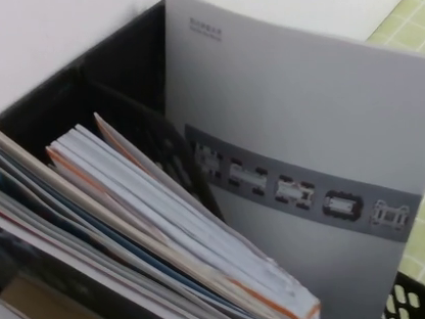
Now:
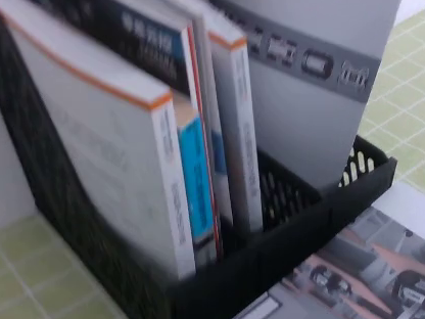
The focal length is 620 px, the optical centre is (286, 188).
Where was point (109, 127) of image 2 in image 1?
out of view
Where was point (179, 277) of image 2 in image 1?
out of view
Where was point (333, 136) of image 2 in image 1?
[369, 279]
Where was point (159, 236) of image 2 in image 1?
out of view
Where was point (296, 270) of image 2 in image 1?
out of view
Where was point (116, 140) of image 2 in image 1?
out of view
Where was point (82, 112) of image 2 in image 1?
out of view
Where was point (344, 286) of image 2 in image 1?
out of view
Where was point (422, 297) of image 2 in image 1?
out of view
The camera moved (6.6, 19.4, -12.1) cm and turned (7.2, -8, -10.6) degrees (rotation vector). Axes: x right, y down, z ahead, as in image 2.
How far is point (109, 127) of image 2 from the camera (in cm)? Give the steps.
Match in image 1: out of view, so can't triangulate
Estimated depth ≈ 37.6 cm
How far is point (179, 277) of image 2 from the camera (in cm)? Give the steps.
Match in image 1: out of view, so can't triangulate
Estimated depth ≈ 44.4 cm
